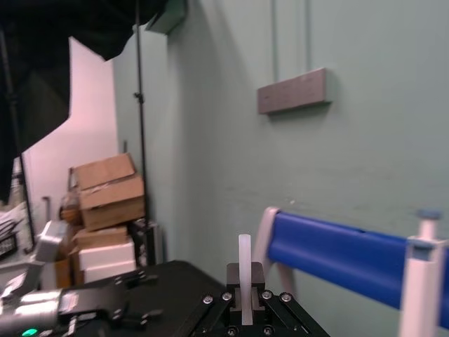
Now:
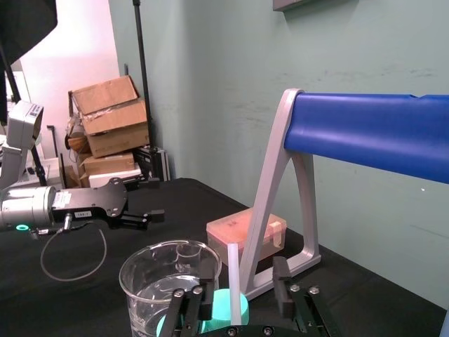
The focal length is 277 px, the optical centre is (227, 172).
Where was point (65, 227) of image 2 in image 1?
[70, 332]
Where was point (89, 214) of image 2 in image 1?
[93, 316]
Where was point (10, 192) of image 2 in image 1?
[23, 297]
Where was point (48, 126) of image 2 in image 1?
[43, 198]
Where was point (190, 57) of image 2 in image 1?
[186, 141]
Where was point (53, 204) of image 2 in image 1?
[61, 308]
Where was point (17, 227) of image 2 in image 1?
[25, 333]
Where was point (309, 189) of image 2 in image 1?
[292, 289]
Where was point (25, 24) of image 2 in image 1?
[42, 118]
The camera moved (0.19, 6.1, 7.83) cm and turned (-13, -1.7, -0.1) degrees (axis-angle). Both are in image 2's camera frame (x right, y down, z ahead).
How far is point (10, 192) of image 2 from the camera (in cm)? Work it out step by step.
In image 1: (23, 297)
Lens distortion: small
Without the rotation = (23, 297) rotated by (13, 1.7, 0.1) degrees = (49, 225)
Disparity in x = 49 - 10 = 39 px
Pixels from centre = 49 - 227 = -178 px
Depth = (focal length * move right - pixels from centre * move ahead) / disparity = (277 * 0.19 - (-178) * 7.83) / 39 = (52.63 - (-1393.74)) / 39 = 1446.37 / 39 = 37.1 cm
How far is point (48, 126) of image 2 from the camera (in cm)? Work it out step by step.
In image 1: (43, 198)
Lens distortion: small
Without the rotation = (43, 198) rotated by (13, 1.7, 0.1) degrees = (54, 135)
Disparity in y = 135 - 126 = 9 px, too small to triangulate
Estimated depth ≈ 226.2 cm
